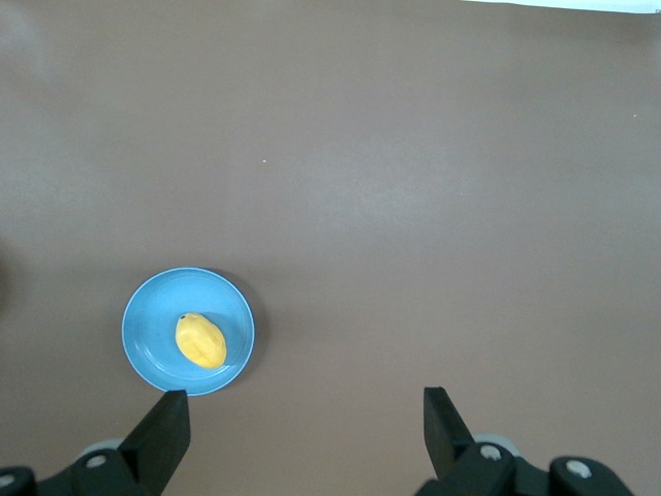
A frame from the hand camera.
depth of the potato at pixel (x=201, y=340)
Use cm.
57.1cm

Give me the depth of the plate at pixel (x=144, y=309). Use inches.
23.9in

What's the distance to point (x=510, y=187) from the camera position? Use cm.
62.9cm

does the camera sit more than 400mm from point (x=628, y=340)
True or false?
true

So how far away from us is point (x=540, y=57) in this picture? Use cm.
61.4cm

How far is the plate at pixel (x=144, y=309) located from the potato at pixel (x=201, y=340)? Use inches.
4.5in

